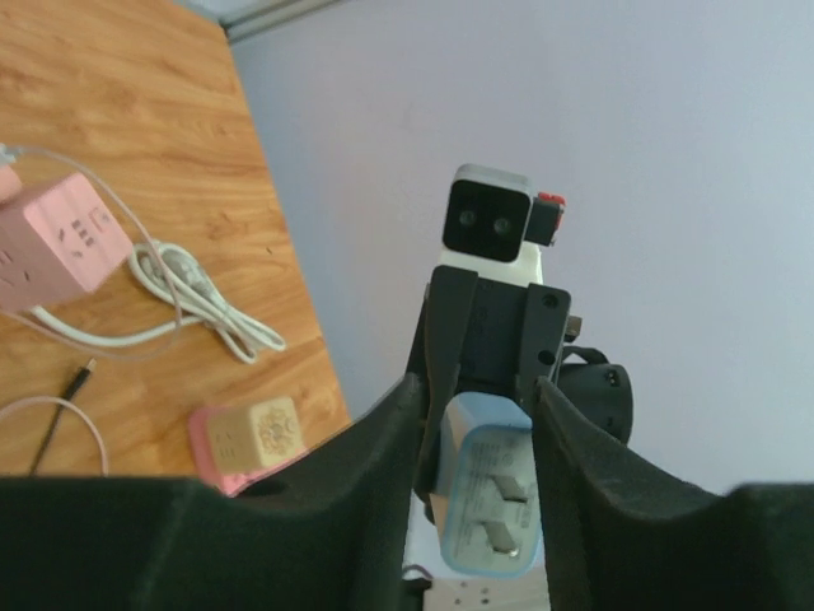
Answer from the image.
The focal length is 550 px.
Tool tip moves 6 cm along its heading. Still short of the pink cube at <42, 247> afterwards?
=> yep
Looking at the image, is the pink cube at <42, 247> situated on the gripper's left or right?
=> left
